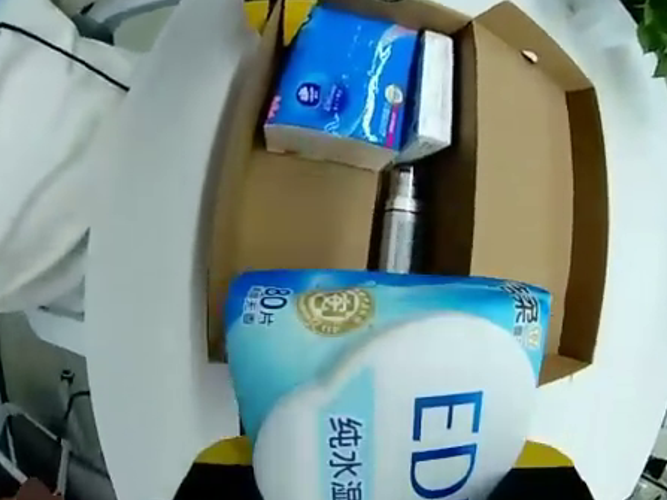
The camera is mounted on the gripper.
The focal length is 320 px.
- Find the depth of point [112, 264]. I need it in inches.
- Around 8.9 inches.
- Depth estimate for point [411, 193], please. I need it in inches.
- 9.6 inches.
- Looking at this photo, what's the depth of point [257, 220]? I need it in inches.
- 9.8 inches, roughly.
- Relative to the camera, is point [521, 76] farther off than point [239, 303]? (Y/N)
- Y
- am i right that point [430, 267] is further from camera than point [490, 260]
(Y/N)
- Y
